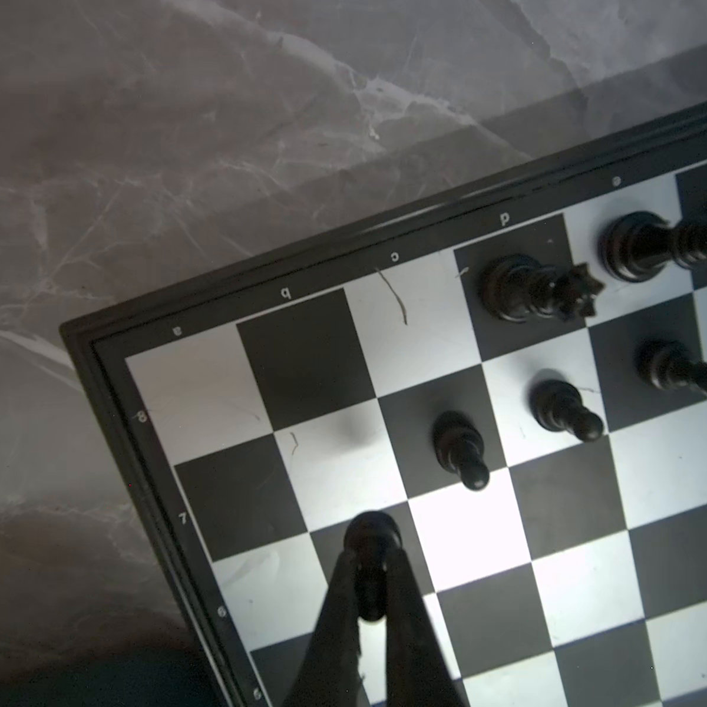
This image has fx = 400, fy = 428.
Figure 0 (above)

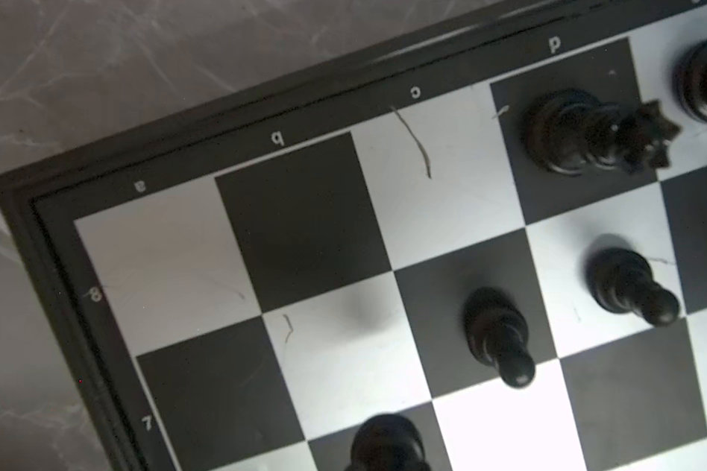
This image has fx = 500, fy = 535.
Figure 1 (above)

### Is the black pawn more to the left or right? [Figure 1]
right

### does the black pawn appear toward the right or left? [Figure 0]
right

